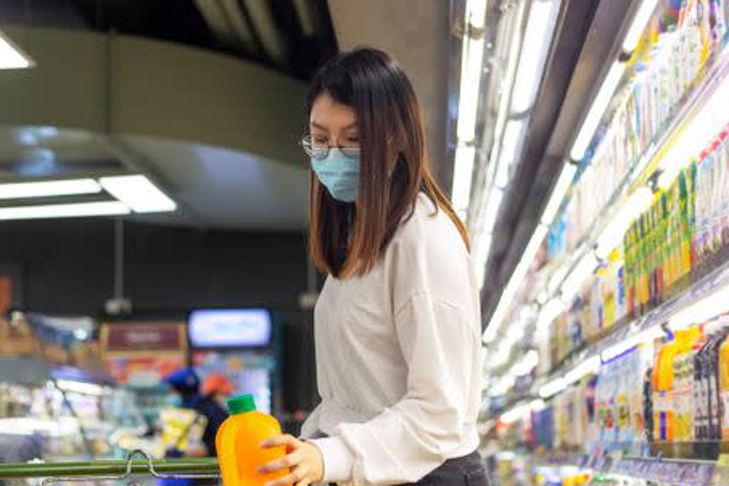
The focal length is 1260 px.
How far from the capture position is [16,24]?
954 centimetres

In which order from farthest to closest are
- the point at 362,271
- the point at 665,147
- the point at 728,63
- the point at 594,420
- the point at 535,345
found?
1. the point at 535,345
2. the point at 594,420
3. the point at 665,147
4. the point at 728,63
5. the point at 362,271

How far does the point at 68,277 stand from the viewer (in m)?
14.0

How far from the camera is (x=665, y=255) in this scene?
3.08 meters

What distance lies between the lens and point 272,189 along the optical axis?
11.6 m

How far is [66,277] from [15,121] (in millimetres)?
4965

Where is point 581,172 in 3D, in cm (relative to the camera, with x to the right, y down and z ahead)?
(80, -26, 463)

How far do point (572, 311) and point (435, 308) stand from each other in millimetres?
3379

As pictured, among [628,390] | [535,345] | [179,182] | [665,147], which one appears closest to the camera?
[665,147]

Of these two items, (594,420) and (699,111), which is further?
(594,420)

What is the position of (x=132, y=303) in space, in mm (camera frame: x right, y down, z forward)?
(-2576, 671, 13961)

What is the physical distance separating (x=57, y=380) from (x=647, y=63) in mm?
5629

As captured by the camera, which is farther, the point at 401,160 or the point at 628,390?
the point at 628,390

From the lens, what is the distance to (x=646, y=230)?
3379 mm

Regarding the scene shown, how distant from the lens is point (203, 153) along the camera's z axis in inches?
397

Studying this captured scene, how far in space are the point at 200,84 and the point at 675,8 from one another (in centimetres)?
688

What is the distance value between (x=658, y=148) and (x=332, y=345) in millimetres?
1217

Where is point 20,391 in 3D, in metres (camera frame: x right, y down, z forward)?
(-2.12, 0.92, 7.74)

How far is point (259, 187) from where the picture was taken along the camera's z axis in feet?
37.9

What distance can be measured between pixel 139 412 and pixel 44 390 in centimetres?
374

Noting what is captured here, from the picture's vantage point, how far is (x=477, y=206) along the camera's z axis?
5476 millimetres

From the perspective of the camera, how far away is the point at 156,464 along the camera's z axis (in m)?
2.16

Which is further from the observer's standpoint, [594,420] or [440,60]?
[440,60]
